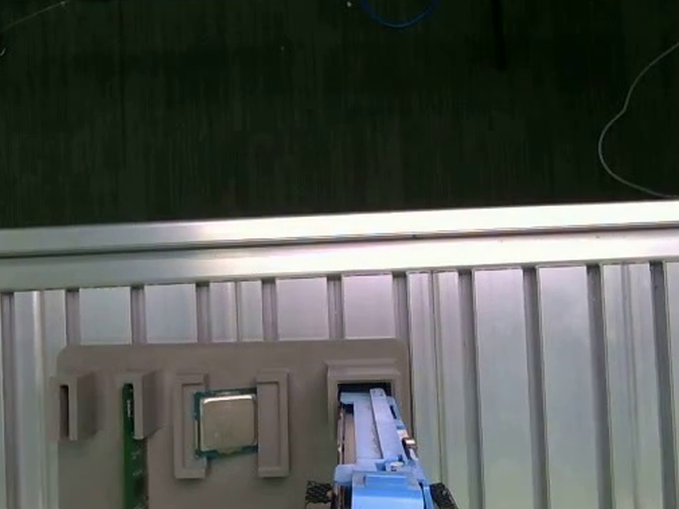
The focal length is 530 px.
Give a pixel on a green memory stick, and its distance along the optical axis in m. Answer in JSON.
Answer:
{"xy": [129, 466], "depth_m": 0.288}

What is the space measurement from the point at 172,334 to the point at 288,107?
930 millimetres

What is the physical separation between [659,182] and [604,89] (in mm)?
240

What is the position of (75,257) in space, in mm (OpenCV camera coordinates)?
(-159, 2, 323)

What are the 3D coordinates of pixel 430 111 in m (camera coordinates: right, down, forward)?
(0.201, -0.313, 1.174)

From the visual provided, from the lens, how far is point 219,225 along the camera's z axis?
1.059 feet

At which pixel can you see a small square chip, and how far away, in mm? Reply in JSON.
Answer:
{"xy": [227, 420], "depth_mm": 297}

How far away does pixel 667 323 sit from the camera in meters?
0.319

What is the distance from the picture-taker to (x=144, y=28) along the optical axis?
3.889ft

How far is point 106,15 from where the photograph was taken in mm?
1187

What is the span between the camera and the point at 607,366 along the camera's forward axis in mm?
317

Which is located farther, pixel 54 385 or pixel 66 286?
pixel 66 286

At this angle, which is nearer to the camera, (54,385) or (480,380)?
(54,385)

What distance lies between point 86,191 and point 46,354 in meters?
0.934

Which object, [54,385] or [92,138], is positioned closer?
[54,385]

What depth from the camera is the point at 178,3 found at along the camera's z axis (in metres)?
1.190

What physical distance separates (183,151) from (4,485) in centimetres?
93.4

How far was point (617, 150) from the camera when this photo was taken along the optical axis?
3.847 ft

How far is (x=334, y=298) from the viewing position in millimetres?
320
